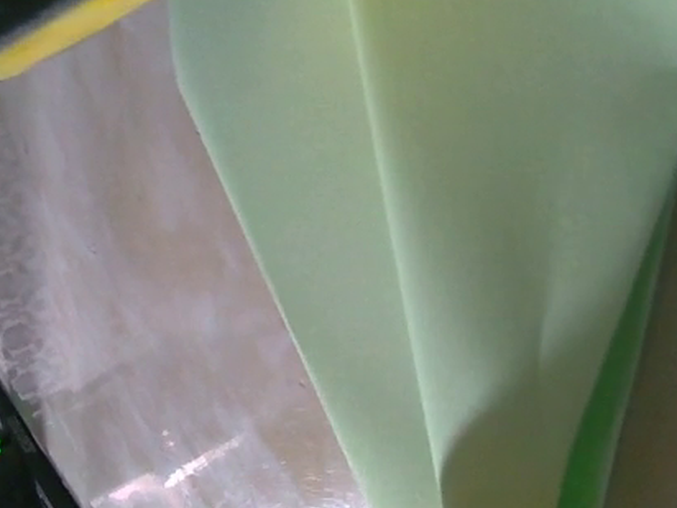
<question>Quick one: depth of the point at <495, 257> (inches)? Digits only.</question>
<answer>3.0</answer>
<question>need distance the point at <329, 41> to the point at <495, 257>
Use inches. Digits only.</question>
<answer>1.5</answer>
<question>what is distance of the point at <577, 175> to the camera
Use inches. Digits only.</question>
<answer>2.6</answer>
<question>Report the depth value at the point at <329, 41>. Use inches. Digits only.</question>
<answer>3.6</answer>
<question>For this image, determine the depth of the point at <636, 166>. Use inches. Digits only.</question>
<answer>2.4</answer>
<question>Depth of the point at <207, 15> from the viewer (inches)? Digits only.</question>
<answer>4.5</answer>
<question>I'd like the distance from the camera to the point at <151, 101>. Use inches. Digits only.</question>
<answer>5.5</answer>
<question>Please determine how far apart the point at <340, 374> and the point at <577, 175> are. Use inches. Digits only.</question>
<answer>2.2</answer>
